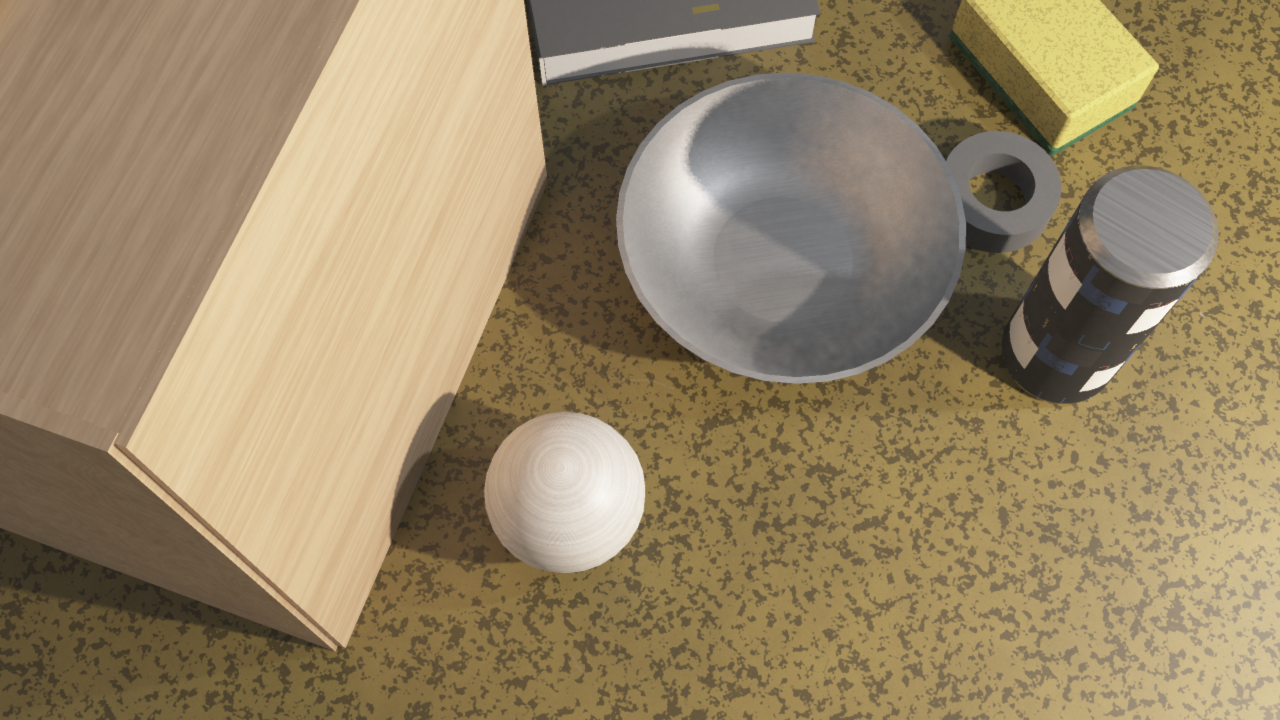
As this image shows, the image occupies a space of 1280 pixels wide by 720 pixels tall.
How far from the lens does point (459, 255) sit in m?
0.58

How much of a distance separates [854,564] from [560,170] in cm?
24.2

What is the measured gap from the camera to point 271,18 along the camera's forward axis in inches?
15.58

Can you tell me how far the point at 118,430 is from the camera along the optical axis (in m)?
0.35

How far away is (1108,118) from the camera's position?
2.273ft

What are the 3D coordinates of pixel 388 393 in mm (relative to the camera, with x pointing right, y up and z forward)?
(-99, -13, 544)

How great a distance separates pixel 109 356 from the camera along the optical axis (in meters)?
0.36

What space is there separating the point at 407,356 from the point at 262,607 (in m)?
0.11

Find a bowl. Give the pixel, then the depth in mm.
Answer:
(791, 228), 672 mm

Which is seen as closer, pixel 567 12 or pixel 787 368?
pixel 787 368

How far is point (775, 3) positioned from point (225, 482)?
15.93 inches

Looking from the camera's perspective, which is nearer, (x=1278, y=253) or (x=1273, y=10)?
(x=1278, y=253)

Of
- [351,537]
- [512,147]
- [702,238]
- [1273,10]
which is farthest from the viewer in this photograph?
[1273,10]

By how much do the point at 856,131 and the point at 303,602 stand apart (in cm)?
33.9

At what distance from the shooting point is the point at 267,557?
471mm

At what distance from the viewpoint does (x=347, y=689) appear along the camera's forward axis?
0.59 meters

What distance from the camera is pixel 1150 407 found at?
0.64 metres

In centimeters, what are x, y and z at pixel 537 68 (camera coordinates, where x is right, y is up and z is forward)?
(-5.3, 15.0, 71.2)
